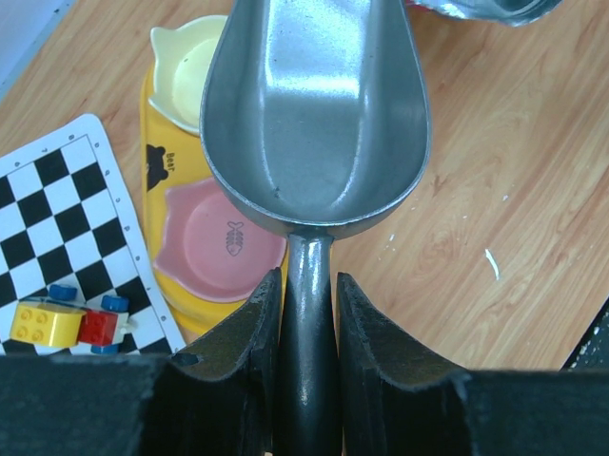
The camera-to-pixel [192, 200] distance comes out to 43.3 cm.
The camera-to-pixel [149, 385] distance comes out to 3.5 cm.
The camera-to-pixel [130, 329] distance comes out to 44.9 cm.
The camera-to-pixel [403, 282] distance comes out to 43.0 cm.
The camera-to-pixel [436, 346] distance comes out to 41.7 cm.
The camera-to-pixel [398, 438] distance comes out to 5.4 cm.
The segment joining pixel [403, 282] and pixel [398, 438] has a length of 38.8 cm.
